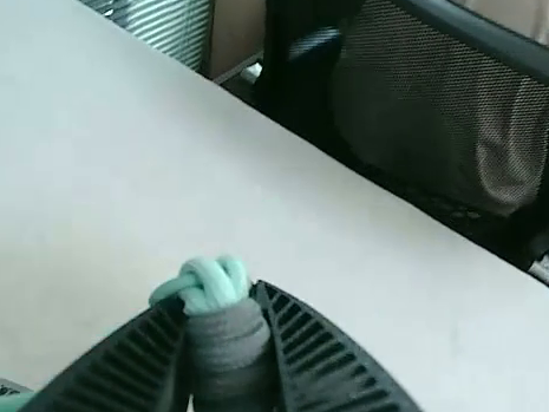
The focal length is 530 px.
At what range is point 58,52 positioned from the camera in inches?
22.17

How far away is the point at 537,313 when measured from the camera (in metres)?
0.51

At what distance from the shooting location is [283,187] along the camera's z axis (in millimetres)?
524

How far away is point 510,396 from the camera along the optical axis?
43.9cm

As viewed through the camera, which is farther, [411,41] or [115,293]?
[411,41]

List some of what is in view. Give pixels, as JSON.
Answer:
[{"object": "small mint cord knot", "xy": [211, 279]}]

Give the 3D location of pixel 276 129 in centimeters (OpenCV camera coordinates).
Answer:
(0.3, -8.4, 58.0)

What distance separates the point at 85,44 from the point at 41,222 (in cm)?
25.3

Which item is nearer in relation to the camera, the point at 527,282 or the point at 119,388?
the point at 119,388

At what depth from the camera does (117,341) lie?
0.10 m

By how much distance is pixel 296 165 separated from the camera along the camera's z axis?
1.807 feet

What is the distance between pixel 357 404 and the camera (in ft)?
0.29

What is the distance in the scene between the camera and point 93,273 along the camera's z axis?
1.330 feet

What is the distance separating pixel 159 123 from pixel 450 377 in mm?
353

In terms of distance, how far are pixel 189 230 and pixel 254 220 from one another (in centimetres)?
6.2

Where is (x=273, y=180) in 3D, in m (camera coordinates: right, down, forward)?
(-0.001, -0.026, 0.526)

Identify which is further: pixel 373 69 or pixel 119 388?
pixel 373 69

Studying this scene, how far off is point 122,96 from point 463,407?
42.5 centimetres
